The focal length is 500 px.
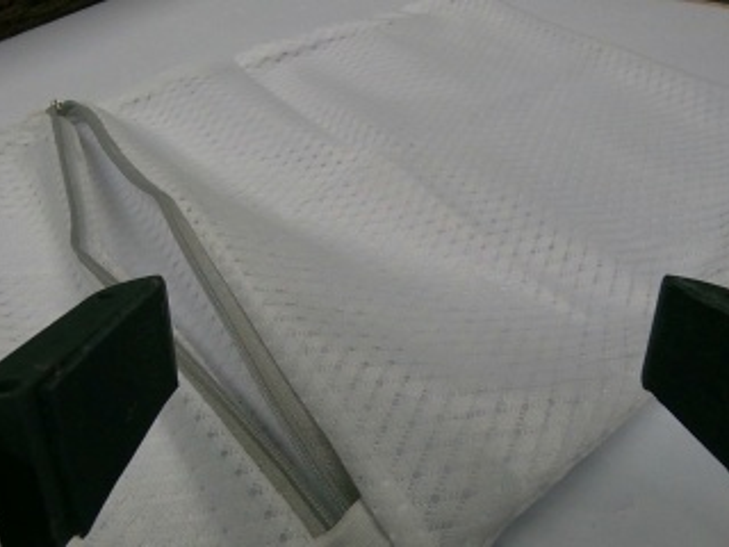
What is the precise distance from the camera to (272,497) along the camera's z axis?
0.13 meters

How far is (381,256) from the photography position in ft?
0.64

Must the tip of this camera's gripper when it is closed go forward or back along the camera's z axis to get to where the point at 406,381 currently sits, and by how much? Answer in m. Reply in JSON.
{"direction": "forward", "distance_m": 0.043}

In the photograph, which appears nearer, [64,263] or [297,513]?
[297,513]

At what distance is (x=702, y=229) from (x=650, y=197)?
25 millimetres

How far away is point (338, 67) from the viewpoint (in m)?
0.30

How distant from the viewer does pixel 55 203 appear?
21.9 cm

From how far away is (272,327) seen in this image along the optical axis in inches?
6.60

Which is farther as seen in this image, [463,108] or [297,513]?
[463,108]

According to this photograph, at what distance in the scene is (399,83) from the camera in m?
0.28

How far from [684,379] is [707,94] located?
0.25m

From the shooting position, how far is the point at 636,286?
0.18m

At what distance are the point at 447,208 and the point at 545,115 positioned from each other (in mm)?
94

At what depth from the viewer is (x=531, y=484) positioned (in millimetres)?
136

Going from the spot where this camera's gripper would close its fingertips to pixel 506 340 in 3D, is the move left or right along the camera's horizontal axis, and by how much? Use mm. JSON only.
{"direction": "right", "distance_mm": 39}

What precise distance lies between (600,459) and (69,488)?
0.439 ft

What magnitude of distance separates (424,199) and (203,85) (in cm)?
16.0

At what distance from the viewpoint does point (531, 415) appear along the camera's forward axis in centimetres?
14.8

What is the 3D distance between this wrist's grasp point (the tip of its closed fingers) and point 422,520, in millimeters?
60

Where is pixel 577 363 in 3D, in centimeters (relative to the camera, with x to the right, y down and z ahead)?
(6.9, 2.9, 16.0)

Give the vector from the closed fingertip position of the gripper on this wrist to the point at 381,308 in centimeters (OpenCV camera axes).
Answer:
(-0.3, 0.6, 6.4)

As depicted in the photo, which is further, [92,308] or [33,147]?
[33,147]

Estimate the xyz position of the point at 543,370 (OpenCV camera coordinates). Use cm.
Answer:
(5.7, 3.1, 15.9)

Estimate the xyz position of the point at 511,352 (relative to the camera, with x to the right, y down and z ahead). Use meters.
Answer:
(0.048, 0.026, 0.163)

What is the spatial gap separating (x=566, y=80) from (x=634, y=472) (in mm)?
223

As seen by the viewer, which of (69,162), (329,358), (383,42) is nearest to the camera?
(329,358)

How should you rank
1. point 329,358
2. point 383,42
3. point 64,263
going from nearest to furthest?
point 329,358
point 64,263
point 383,42
